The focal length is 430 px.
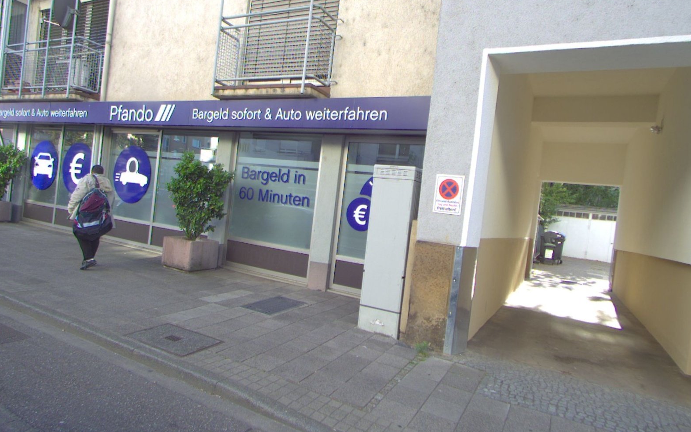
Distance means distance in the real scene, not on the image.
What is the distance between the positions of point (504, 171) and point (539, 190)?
835 cm

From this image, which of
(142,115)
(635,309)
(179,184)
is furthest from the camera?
(635,309)

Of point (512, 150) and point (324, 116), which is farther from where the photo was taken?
point (512, 150)

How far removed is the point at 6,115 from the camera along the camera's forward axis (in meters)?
10.5

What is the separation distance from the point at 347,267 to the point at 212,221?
2666mm

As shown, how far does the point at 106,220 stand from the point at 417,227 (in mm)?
4705

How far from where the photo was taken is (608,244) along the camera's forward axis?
84.8ft

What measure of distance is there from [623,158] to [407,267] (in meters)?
11.0

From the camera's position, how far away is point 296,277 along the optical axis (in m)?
7.21

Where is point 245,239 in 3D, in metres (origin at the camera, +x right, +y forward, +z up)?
(-1.79, 7.75, -0.41)

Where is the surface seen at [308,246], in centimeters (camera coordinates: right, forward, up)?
(-62, 718, -48)

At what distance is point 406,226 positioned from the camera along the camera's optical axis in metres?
4.90

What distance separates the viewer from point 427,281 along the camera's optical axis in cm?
471

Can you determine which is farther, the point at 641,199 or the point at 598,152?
the point at 598,152

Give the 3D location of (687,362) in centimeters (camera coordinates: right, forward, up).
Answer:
(398, 513, -163)

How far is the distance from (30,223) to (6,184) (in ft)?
3.48

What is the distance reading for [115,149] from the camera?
31.8 ft

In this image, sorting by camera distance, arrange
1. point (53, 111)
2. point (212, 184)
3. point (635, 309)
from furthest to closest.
point (53, 111)
point (635, 309)
point (212, 184)

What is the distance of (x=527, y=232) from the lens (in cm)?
1149

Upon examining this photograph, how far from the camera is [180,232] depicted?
27.7 ft

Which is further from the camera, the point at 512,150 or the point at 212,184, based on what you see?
the point at 212,184

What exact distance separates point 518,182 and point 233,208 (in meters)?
5.34

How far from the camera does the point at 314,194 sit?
7127mm
